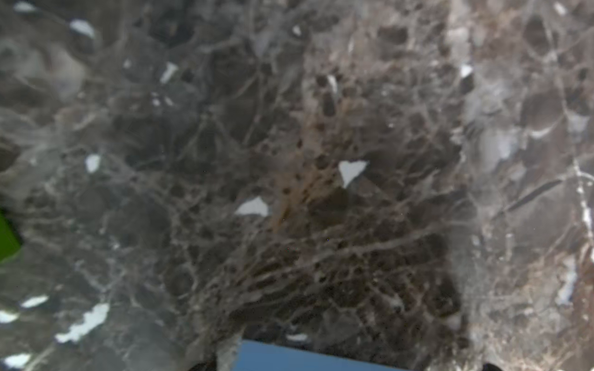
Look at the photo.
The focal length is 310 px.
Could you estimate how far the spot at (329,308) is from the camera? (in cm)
About 9.4 centimeters
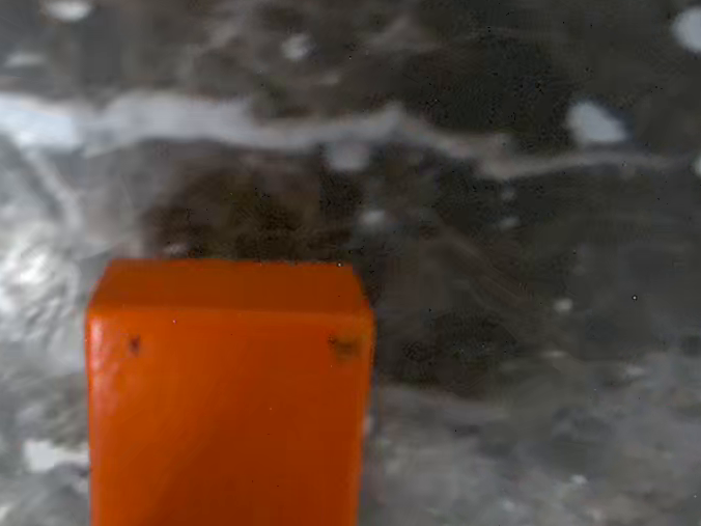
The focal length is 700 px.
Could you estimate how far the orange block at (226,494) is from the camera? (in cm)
About 7.3 centimeters
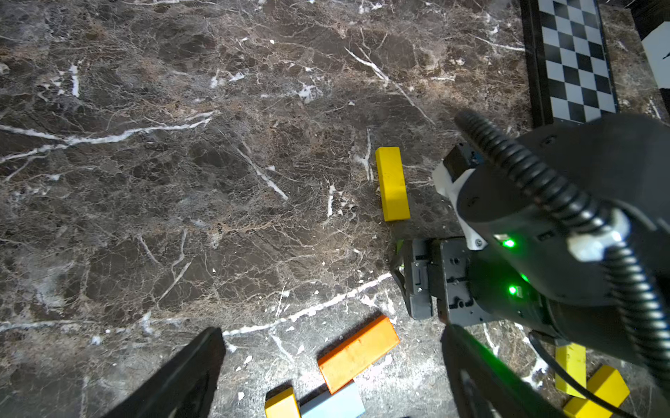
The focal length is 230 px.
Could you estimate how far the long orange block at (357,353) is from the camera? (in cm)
About 25.0 centimeters
